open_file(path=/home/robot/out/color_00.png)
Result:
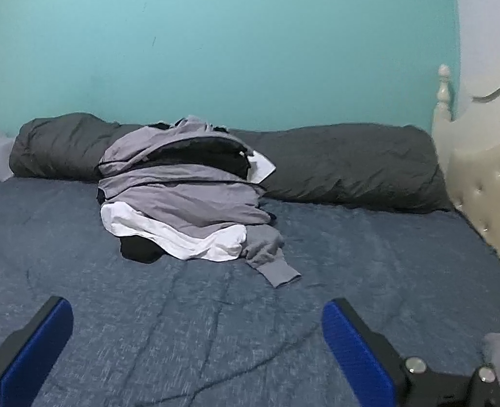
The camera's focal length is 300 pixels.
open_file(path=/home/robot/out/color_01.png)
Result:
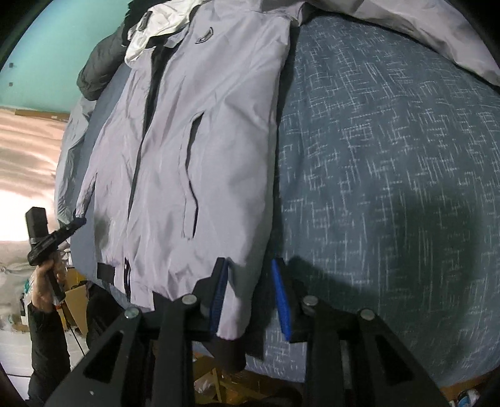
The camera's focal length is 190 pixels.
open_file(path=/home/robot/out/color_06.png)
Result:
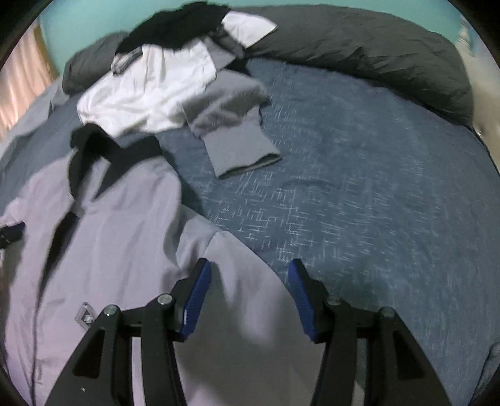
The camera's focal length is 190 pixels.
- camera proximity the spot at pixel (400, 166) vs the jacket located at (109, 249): the jacket located at (109, 249)
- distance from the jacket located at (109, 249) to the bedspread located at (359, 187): 10.0 in
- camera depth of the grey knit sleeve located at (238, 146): 8.4 in
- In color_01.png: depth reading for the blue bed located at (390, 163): 4.0 in
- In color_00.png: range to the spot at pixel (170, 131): 33.1 in
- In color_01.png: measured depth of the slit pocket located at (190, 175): 7.5 in
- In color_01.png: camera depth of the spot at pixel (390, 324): 3.5 in
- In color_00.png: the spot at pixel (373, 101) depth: 46.5 in
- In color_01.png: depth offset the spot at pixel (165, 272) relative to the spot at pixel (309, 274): 2.0 in
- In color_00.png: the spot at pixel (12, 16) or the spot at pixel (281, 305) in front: the spot at pixel (281, 305)
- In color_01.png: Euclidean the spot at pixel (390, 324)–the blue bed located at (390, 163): 4.4 in
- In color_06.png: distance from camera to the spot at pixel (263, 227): 6.6 in
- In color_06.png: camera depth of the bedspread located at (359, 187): 7.3 in
